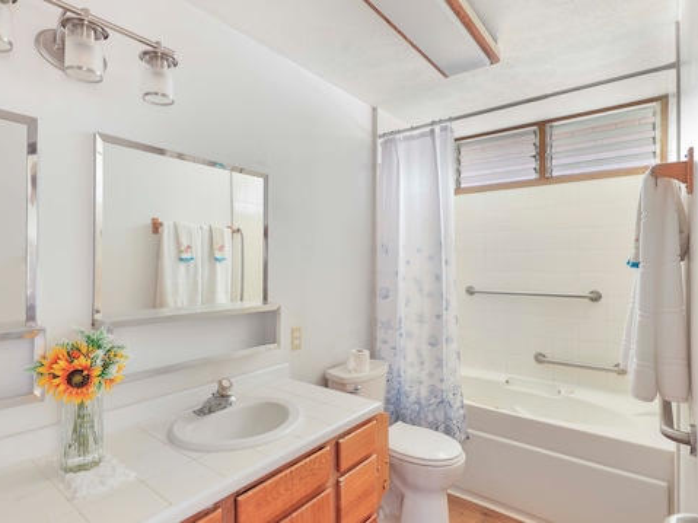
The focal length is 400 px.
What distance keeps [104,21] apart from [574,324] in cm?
306

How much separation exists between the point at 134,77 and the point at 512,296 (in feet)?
9.05

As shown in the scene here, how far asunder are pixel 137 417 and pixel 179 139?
3.40ft

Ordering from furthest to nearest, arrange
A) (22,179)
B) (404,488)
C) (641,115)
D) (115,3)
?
(641,115) > (404,488) > (115,3) > (22,179)

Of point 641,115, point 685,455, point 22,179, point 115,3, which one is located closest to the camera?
point 22,179

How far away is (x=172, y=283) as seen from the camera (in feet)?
4.79

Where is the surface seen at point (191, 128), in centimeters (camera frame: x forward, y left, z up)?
(153, 63, 53)

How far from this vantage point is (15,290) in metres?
1.05

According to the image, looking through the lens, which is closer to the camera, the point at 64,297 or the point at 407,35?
the point at 64,297

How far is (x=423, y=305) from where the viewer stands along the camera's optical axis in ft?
8.07

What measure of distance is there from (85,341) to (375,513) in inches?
50.0

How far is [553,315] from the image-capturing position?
291 cm

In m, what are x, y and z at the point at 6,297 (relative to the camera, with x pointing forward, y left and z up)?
(1.04, 0.98, -0.10)

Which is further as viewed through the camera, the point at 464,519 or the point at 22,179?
the point at 464,519

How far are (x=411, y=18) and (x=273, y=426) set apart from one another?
167cm

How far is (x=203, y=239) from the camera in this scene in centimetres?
157

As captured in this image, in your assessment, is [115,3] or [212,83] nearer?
[115,3]

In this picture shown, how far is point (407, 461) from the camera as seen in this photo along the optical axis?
1.95m

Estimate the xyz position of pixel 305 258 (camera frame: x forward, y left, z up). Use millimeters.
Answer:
(2076, 239, 16)

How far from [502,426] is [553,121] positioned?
208 cm

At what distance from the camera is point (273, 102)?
189 centimetres

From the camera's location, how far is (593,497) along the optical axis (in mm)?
2112

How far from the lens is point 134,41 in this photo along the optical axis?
1321 mm
